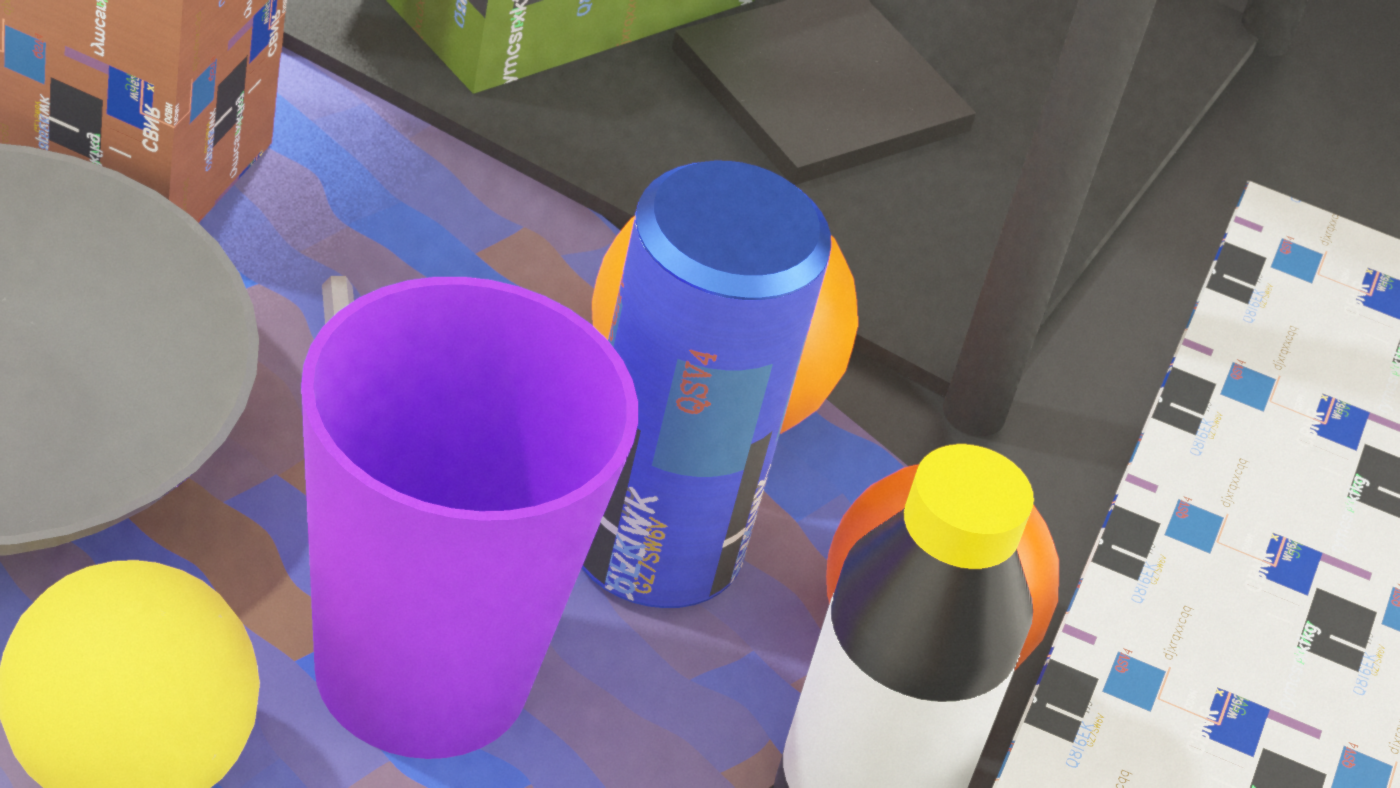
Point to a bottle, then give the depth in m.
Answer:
(919, 635), 0.753 m

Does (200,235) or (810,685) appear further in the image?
(200,235)

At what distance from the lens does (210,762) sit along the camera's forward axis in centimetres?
76.2

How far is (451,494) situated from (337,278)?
0.126m

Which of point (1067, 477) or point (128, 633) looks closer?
point (128, 633)

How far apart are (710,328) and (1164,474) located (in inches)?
6.42

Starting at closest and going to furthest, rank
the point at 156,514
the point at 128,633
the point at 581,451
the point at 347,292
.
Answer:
the point at 128,633 → the point at 581,451 → the point at 156,514 → the point at 347,292

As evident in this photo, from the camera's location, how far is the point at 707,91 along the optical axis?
40.71 inches

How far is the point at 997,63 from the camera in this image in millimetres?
1074

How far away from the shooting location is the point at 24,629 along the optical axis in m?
0.762

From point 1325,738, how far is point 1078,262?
240mm

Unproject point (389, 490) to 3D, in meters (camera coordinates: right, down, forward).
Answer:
(-0.076, 0.024, 0.735)

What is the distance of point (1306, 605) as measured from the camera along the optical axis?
0.848 metres

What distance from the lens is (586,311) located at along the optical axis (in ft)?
3.137

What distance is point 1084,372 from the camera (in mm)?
979

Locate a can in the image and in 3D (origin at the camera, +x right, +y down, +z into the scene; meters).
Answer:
(705, 373), at (0.001, -0.005, 0.801)

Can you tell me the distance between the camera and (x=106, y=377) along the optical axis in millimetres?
893

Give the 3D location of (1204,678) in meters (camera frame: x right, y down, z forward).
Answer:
(0.138, 0.078, 0.821)
